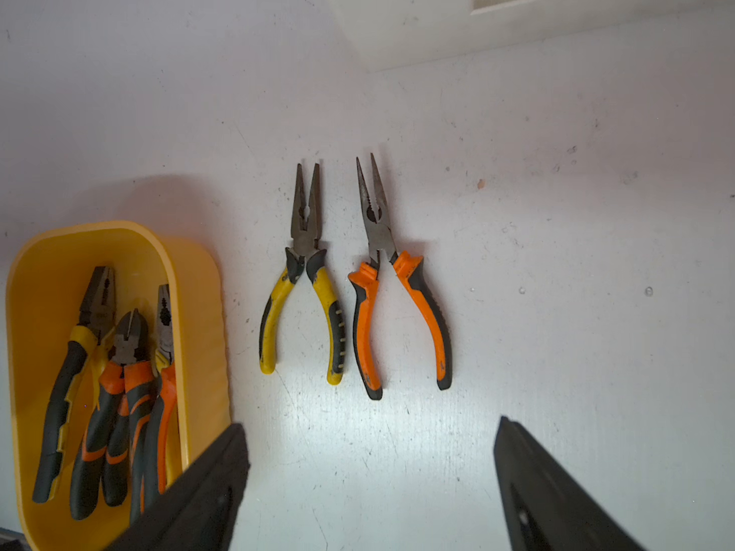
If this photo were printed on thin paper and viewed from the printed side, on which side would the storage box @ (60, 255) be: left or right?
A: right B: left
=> B
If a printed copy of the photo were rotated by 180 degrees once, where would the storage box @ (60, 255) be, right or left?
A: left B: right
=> B
